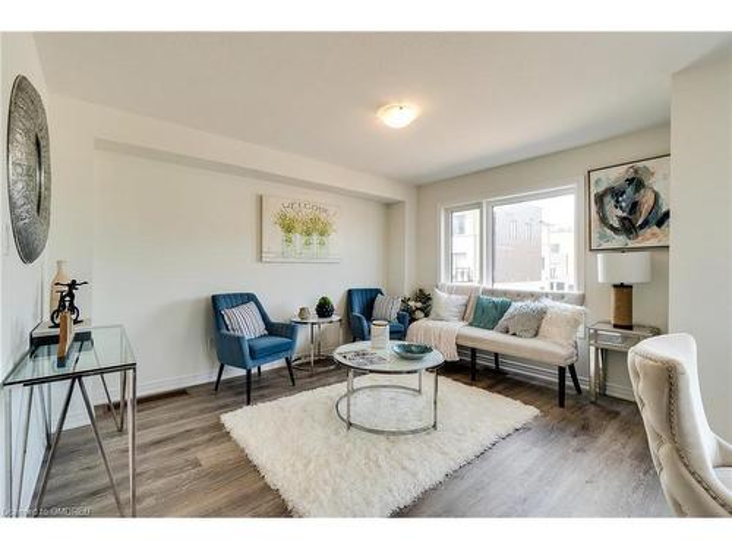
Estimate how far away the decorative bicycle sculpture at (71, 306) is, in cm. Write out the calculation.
Opposite edges: (75, 279), (75, 324)
Physical size ≈ 23.5 cm
Apparent size = 324 - 279 = 45 px
Focal length ≈ 330 px
Distance from the camera = focal length × physical size / apparent size = 330 × 23.5 / 45 = 172.3 cm
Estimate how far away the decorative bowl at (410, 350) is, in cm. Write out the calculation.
Opposite edges: (393, 348), (432, 351)
Physical size ≈ 29.4 cm
Apparent size = √((432 - 393)² + (351 - 348)²) = 39 px
Distance from the camera = focal length × physical size / apparent size = 330 × 29.4 / 39 = 248.8 cm
